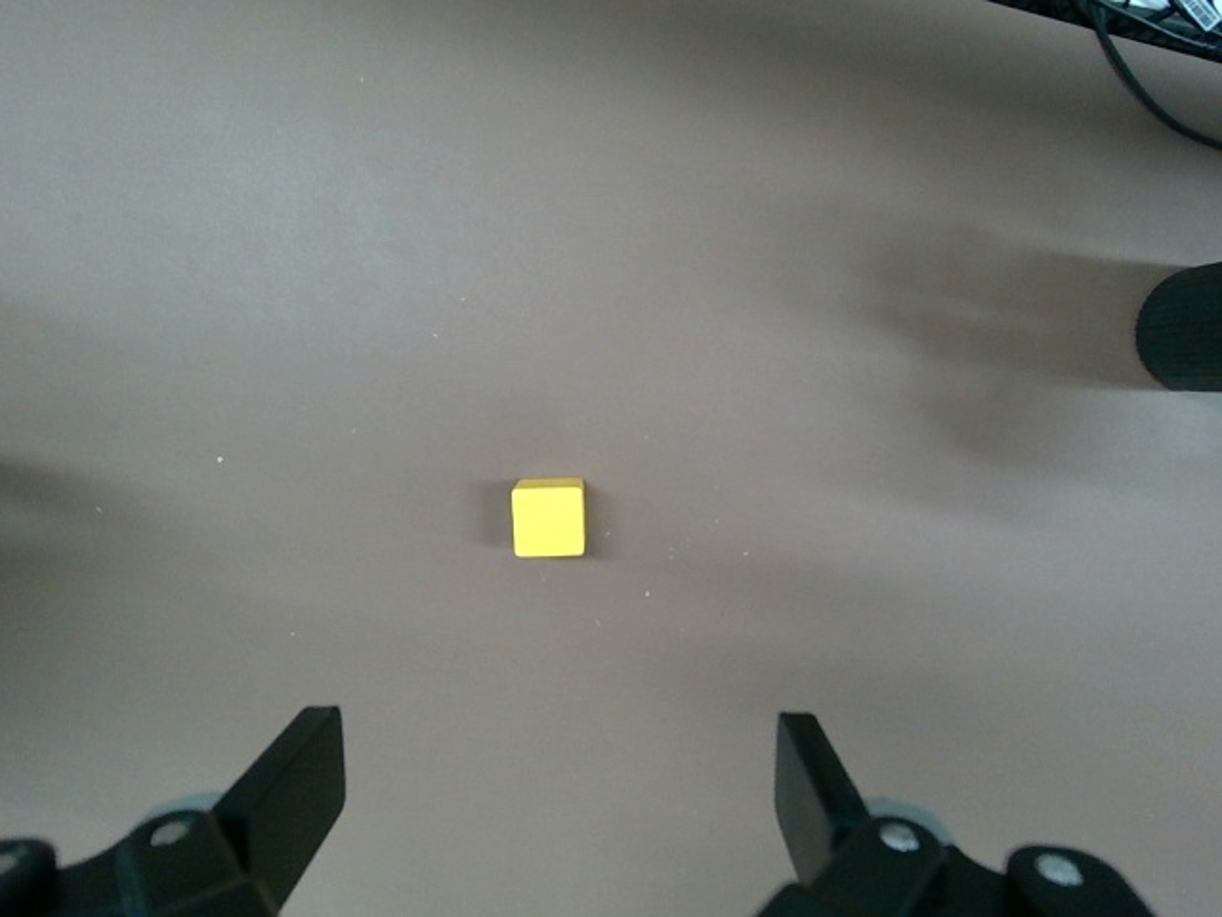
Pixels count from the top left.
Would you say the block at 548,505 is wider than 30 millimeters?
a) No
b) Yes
b
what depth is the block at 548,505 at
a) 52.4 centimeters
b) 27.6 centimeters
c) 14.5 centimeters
a
